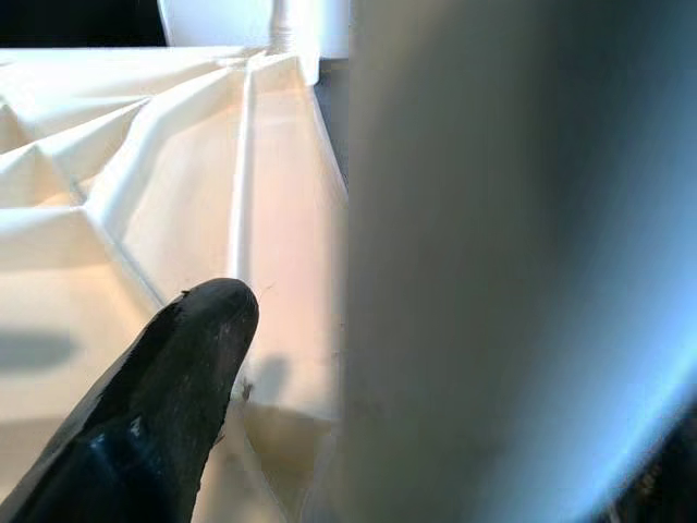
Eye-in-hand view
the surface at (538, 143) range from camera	6.3 cm
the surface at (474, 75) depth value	6.9 cm
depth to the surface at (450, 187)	7.4 cm
